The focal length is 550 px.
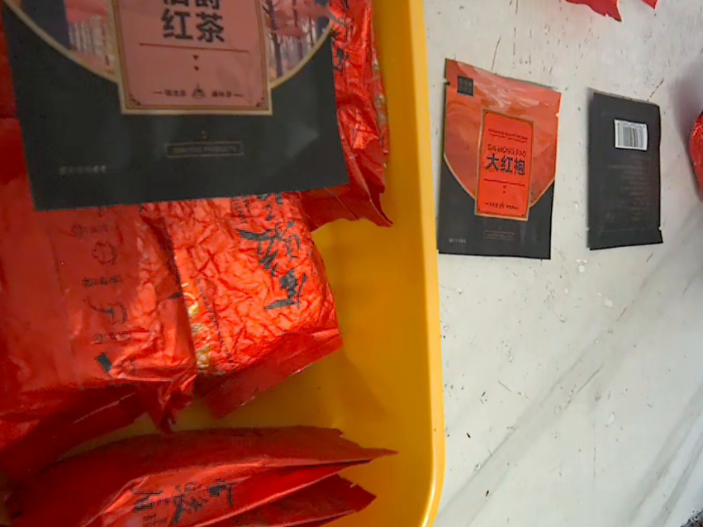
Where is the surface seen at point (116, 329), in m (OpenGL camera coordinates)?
(-0.061, -0.017, -0.164)

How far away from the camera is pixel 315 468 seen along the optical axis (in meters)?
0.184

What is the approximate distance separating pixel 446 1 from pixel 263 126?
146 mm

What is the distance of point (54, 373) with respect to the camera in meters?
0.162

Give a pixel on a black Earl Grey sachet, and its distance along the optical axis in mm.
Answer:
[164,16], 153 mm

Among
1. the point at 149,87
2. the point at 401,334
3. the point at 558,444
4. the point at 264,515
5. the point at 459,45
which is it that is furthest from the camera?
the point at 558,444

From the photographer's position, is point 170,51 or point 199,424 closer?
point 170,51

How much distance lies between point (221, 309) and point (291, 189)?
4.8cm

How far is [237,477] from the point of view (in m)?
0.175

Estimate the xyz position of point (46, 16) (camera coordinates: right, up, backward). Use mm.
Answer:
(-68, 54, -145)

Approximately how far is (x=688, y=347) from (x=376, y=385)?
307 mm

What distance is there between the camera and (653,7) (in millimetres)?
340

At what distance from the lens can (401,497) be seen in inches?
7.67

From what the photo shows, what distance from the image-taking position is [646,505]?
370 millimetres

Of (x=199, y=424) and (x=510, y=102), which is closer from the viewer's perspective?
(x=199, y=424)

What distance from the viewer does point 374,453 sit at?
19.5 centimetres

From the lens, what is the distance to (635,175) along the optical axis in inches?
13.22

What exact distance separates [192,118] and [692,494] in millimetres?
450
